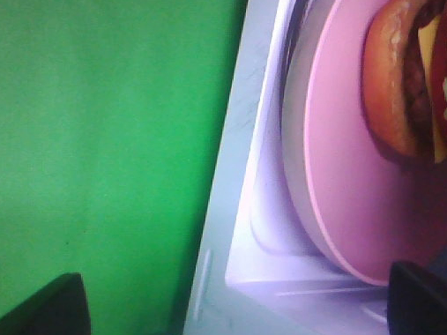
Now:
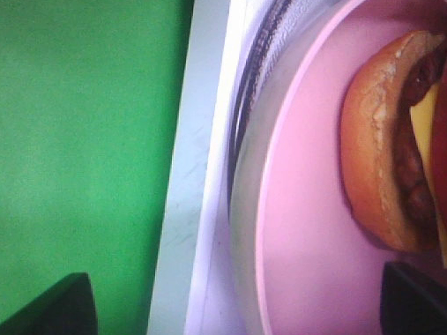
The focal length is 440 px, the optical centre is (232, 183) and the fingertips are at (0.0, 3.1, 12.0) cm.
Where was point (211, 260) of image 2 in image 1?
[264, 140]
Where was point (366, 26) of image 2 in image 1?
out of view
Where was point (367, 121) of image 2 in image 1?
[385, 43]
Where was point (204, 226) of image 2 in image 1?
[261, 113]
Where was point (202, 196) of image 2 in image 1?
[260, 91]
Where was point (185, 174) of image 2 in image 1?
[247, 77]
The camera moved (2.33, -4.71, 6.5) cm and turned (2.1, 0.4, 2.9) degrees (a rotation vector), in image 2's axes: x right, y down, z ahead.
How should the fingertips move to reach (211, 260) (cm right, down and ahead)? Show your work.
In image 1: (264, 140)
Lens distortion: small
Corrected for the turn = (264, 140) rotated by (-2.1, -0.4, -2.9) degrees = (259, 155)
Shift in y = 155 − 260 = -105 px
Pixels from centre = 155 − 183 = -28 px
Depth = (focal length × move down − pixels from centre × move ahead) / shift = (440 × (-4.71) − (-28) × 6.5) / (-105) = (-2072.4 − (-182)) / (-105) = -1890.4 / (-105) = 18.0 cm
Right of the camera = (x − centre x) × depth / focal length = (211 − 232) × 18.0 / 440 = -0.9 cm
Down from the camera = (y − centre y) × depth / focal length = (260 − 183) × 18.0 / 440 = 3.1 cm
From the fingertips = (right, down, depth) − fingertips = (-0.9, 3.1, 18.0) − (0.0, 3.1, 12.0) = (-0.9, 0.0, 6.0) cm
Between the fingers? no
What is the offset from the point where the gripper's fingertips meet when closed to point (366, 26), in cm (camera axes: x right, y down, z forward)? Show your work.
In image 1: out of view, so can't triangulate
Depth by eye ≈ 20.2 cm
Right of the camera = (x − centre x) × depth / focal length = (366 − 232) × 20.2 / 440 = 6.2 cm
Down from the camera = (y − centre y) × depth / focal length = (26 − 183) × 20.2 / 440 = -7.2 cm
From the fingertips = (right, down, depth) − fingertips = (6.2, -7.2, 20.2) − (0.0, 3.1, 12.0) = (6.2, -10.3, 8.2) cm
Between the fingers? no
